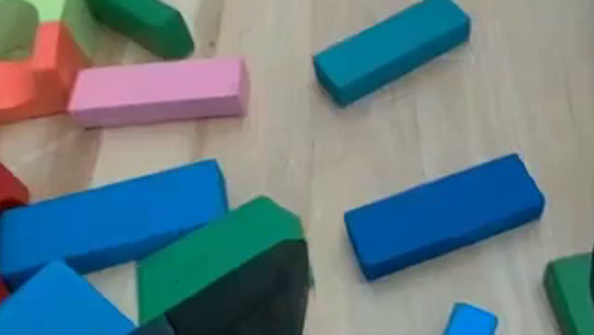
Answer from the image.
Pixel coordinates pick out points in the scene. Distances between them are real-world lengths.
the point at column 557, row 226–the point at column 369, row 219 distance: 7.2 centimetres.
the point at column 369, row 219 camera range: 22.4 centimetres.
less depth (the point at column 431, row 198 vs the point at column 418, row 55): The point at column 431, row 198.
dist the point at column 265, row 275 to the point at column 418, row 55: 20.0 centimetres.
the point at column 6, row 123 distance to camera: 30.3 centimetres.
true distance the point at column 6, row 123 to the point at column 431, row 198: 20.0 centimetres.
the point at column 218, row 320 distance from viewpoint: 7.6 centimetres.
